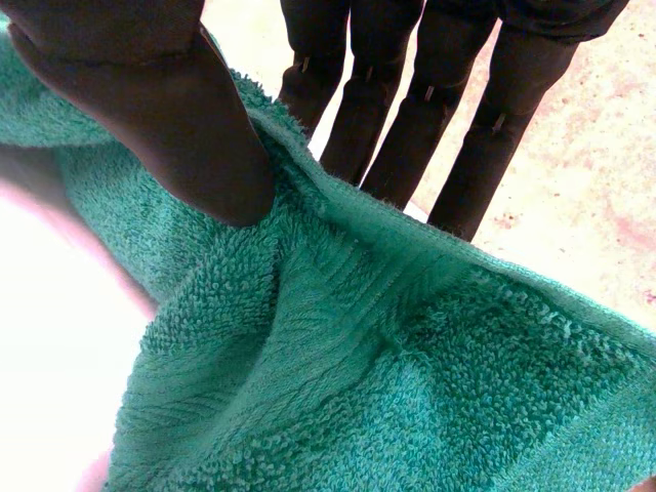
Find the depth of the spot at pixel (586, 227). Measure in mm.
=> 547 mm
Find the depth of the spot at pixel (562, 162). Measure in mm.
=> 554 mm
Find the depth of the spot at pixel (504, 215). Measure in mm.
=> 601 mm
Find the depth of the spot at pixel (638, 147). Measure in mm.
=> 508 mm
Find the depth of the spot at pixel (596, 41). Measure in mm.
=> 517 mm
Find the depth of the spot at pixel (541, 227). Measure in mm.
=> 577 mm
